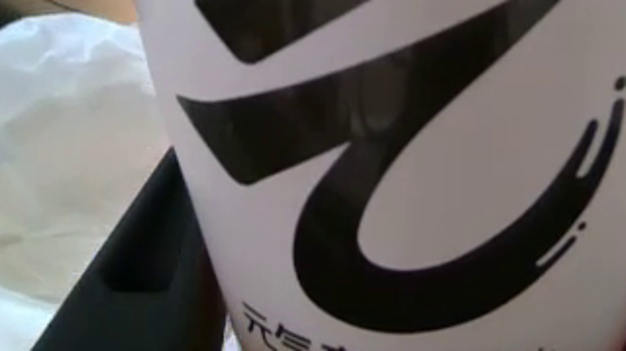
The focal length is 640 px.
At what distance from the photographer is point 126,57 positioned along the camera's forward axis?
454mm

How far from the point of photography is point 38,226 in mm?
460

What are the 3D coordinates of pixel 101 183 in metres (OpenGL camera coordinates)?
(-0.159, -0.005, -0.501)

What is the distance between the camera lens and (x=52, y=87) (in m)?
0.449

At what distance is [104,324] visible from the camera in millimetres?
76

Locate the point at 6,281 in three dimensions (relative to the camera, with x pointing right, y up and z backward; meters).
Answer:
(-0.186, -0.064, -0.413)

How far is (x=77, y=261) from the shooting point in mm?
435

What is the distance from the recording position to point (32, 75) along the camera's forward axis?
435 mm

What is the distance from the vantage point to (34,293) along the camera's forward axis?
40.5 centimetres

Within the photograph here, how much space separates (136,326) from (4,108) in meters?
0.403

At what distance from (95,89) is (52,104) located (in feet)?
0.099

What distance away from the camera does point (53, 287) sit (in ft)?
1.355

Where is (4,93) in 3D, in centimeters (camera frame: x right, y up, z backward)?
(-19.8, 5.4, -42.7)

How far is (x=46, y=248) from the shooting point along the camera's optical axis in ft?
1.455
